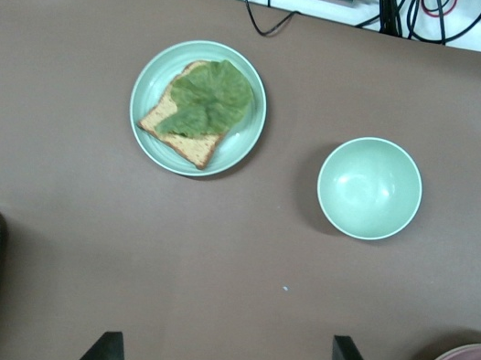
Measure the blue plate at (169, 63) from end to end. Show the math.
True span ≈ 20.0 cm
Edge pixels: (130, 108), (266, 108)
Span in the image = 266 − 130 = 136 px
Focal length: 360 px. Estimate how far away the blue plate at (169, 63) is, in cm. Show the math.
Depth = focal length × true span ÷ span in the image = 360 × 20.0 ÷ 136 = 52.9 cm
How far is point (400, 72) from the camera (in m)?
0.521
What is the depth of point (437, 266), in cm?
50.6
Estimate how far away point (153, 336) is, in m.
0.524
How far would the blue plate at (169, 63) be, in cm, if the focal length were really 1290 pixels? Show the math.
Depth = focal length × true span ÷ span in the image = 1290 × 20.0 ÷ 136 = 189.7 cm
